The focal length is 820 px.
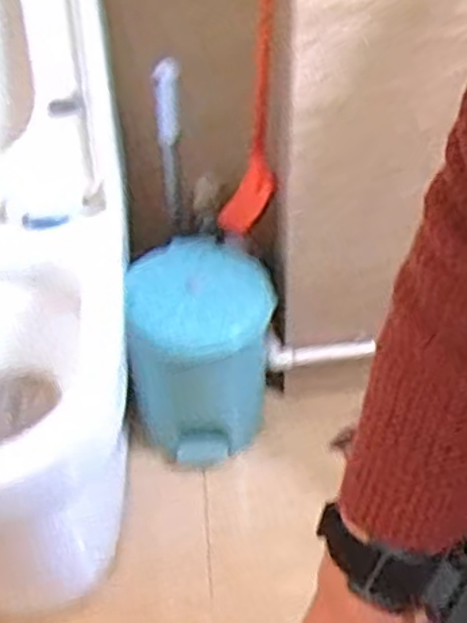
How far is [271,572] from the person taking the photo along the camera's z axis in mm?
1052

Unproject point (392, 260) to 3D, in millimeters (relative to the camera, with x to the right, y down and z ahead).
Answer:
(221, -70, 1156)

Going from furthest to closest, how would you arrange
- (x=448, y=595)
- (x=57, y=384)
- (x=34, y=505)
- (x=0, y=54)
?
1. (x=57, y=384)
2. (x=0, y=54)
3. (x=34, y=505)
4. (x=448, y=595)

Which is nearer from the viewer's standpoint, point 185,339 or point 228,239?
point 185,339

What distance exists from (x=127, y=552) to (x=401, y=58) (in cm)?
69.3

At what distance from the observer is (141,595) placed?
1.03m

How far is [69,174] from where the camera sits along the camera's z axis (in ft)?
3.08

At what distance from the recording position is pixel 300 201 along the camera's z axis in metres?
1.03

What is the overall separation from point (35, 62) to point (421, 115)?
44.6 centimetres

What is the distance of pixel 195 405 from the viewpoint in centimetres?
111.7

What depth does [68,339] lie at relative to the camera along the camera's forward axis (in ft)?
3.21

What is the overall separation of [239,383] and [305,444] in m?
0.17

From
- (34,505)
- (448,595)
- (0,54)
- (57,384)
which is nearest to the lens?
(448,595)

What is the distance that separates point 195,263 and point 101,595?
0.45 meters

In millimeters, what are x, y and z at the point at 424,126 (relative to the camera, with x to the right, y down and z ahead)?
(229, -222, 999)

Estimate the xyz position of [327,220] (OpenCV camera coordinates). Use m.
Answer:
(0.122, -0.118, 1.076)

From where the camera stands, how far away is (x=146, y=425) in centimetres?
111.0

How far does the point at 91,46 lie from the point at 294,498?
657 millimetres

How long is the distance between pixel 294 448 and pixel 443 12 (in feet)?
2.04

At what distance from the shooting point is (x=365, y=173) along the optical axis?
1.03m

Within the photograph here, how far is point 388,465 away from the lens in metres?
0.38

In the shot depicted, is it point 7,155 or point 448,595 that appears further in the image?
point 7,155
